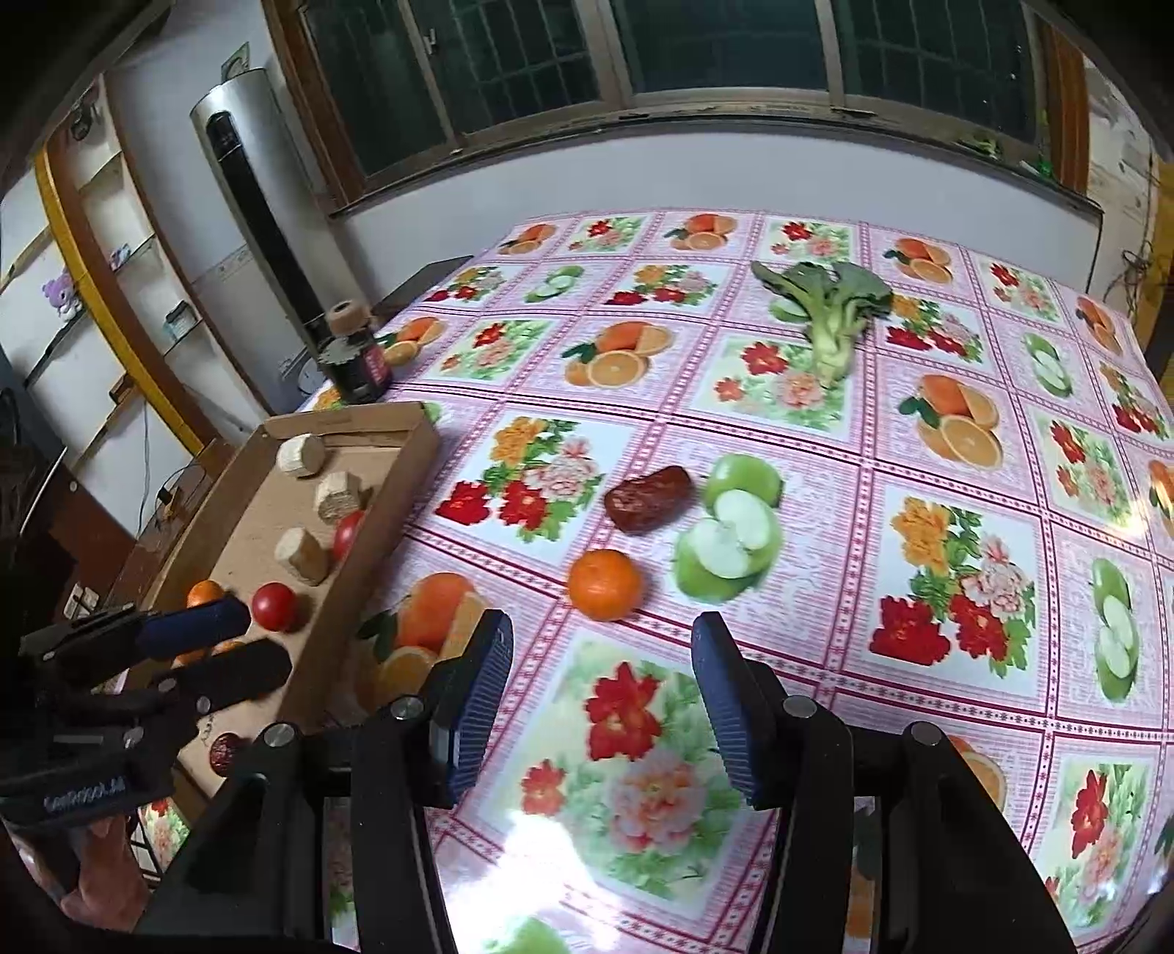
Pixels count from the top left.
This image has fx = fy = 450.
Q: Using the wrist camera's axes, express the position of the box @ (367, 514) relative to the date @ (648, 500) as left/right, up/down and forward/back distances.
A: 14.9 centimeters to the left; 0.8 centimeters down; 1.7 centimeters forward
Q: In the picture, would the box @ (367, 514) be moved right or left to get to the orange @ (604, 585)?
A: right
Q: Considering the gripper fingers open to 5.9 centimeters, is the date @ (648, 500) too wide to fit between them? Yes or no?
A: no
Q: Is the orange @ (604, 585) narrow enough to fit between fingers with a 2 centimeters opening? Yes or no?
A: no
